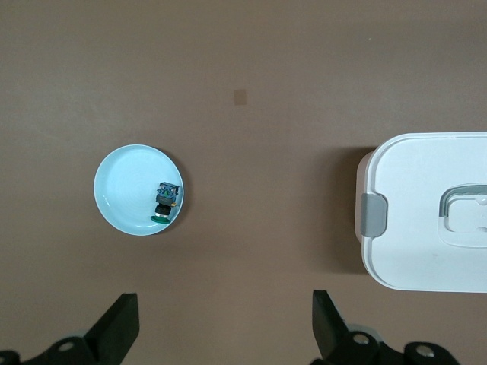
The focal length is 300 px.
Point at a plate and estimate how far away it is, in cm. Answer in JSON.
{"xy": [129, 176], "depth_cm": 60.4}
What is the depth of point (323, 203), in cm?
58.7
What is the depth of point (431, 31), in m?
0.535
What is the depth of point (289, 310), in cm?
62.1
